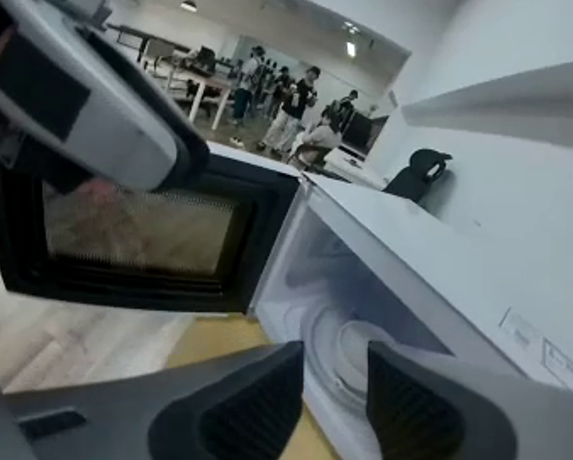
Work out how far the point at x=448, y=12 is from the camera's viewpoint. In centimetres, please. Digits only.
205.0

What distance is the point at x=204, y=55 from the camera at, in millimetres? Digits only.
3419

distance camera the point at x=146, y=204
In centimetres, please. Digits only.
27.2

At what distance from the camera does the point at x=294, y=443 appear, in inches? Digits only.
10.6

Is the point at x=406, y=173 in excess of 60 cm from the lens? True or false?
true

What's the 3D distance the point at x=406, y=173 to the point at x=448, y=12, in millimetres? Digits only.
2666

